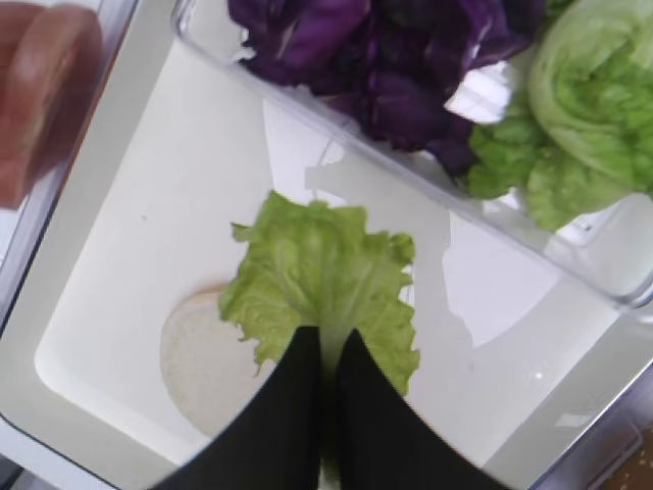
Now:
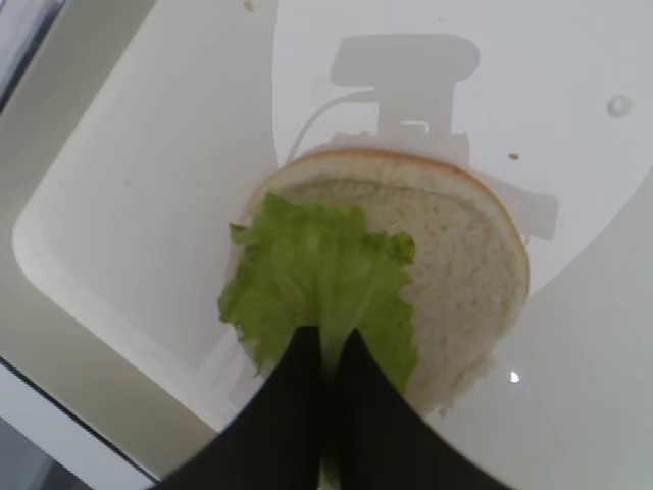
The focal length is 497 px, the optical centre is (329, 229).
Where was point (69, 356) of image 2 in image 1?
[76, 437]
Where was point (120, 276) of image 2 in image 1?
[100, 381]
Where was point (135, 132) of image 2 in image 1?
[94, 294]
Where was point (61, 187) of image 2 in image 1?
[57, 332]
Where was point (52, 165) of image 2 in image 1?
[50, 321]
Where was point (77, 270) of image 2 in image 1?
[74, 381]
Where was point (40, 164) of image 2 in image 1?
[42, 322]
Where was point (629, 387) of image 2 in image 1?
[417, 402]
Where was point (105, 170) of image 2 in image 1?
[81, 319]
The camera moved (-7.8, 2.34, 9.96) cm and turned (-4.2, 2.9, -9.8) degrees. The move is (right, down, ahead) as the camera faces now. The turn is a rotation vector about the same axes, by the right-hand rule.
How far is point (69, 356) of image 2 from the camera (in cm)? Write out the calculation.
In image 1: (76, 437)
Lens distortion: small
Without the rotation = (76, 437) rotated by (4.2, -2.9, 9.8) degrees = (21, 353)
Disparity in x = 21 - 69 = -48 px
Pixels from centre = 21 - 329 = -308 px
Depth = (focal length · move right - pixels from centre · move ahead) / disparity = (497 · (-7.8) - (-308) · 9.96) / (-48) = (-3876.6 - (-3067.68)) / (-48) = -808.92 / (-48) = 16.9 cm
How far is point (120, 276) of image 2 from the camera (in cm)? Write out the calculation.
In image 1: (100, 381)
Lens distortion: small
Without the rotation = (100, 381) rotated by (4.2, -2.9, 9.8) degrees = (53, 302)
Disparity in x = 53 - 120 = -67 px
Pixels from centre = 53 - 329 = -276 px
Depth = (focal length · move right - pixels from centre · move ahead) / disparity = (497 · (-7.8) - (-276) · 9.96) / (-67) = (-3876.6 - (-2748.96)) / (-67) = -1127.64 / (-67) = 16.8 cm
